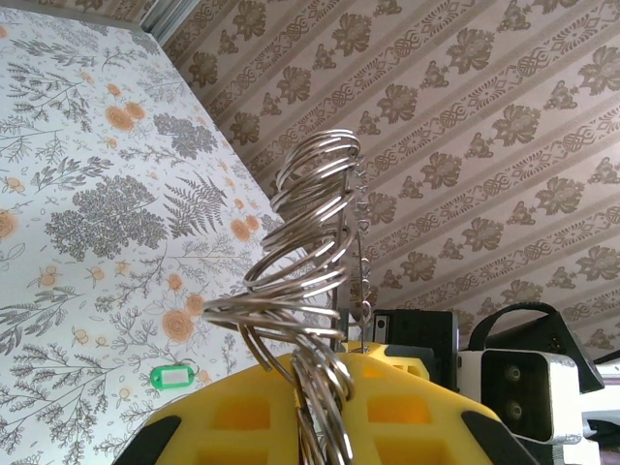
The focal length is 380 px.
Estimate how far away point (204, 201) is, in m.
0.590
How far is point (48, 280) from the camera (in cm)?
35.4
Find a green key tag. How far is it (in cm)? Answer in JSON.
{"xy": [172, 377], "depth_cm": 40.0}
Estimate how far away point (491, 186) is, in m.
0.656
